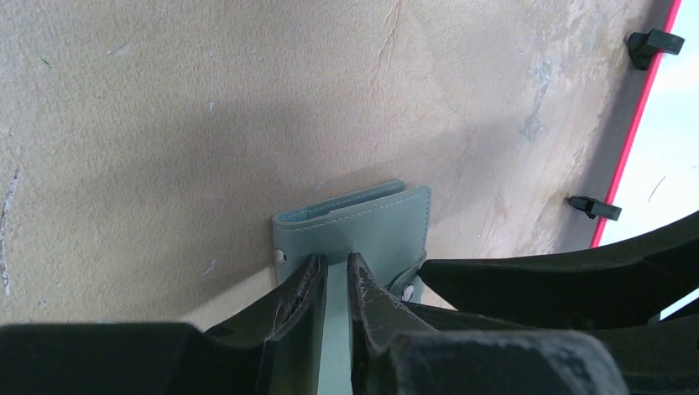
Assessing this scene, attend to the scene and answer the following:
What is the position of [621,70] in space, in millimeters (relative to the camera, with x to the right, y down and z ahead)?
(259, -121, 337)

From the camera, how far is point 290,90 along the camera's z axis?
0.442 ft

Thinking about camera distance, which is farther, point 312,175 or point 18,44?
point 312,175

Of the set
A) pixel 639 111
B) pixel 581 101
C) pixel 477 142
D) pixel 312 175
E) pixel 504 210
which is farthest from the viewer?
pixel 639 111

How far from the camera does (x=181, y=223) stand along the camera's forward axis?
4.90 inches

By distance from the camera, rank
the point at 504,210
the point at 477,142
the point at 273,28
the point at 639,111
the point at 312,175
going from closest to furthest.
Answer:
the point at 273,28, the point at 312,175, the point at 477,142, the point at 504,210, the point at 639,111

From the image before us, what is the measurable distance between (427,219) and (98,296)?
137 mm

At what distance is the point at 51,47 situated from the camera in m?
0.091

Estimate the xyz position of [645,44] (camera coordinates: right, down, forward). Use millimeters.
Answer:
(257, -133, 307)

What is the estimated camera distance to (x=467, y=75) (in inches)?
7.75

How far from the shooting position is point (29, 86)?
0.091 metres

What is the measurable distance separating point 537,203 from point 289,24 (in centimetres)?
26.5

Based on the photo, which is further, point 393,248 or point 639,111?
point 639,111

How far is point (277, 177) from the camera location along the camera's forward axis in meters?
0.142

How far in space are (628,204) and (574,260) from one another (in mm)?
258

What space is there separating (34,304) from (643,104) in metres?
0.434

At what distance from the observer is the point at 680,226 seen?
0.120 metres

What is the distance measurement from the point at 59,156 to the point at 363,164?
0.111m

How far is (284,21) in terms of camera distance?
4.95 inches

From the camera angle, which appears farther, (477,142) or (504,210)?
(504,210)

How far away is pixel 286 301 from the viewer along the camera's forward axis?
0.091 meters

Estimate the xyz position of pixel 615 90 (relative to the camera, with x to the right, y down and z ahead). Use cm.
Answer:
(25.7, -10.3, 34.1)

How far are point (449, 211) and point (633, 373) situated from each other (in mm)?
146
